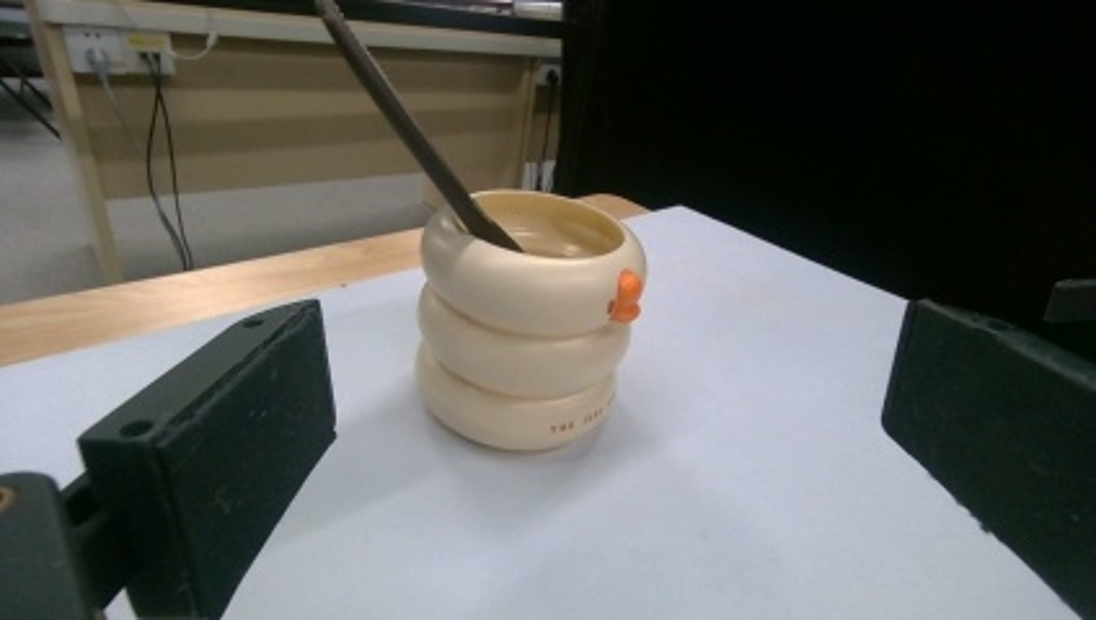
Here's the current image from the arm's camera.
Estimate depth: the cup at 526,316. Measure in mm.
226 millimeters
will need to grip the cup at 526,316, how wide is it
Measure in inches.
3.7 inches
